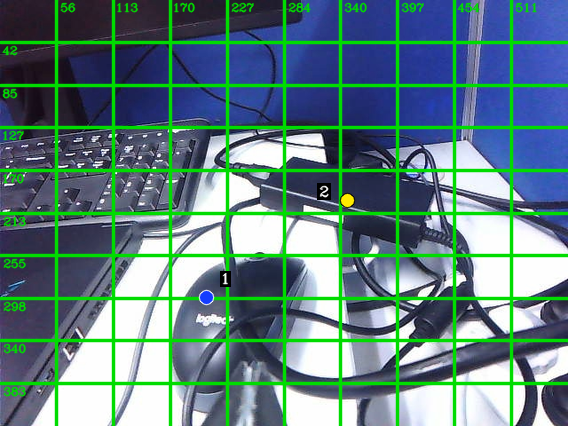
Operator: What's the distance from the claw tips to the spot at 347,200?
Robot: Roughly 22.7 cm
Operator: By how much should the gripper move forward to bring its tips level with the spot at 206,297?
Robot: Roughly 9.6 cm
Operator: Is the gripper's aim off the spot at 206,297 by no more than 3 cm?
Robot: Nope
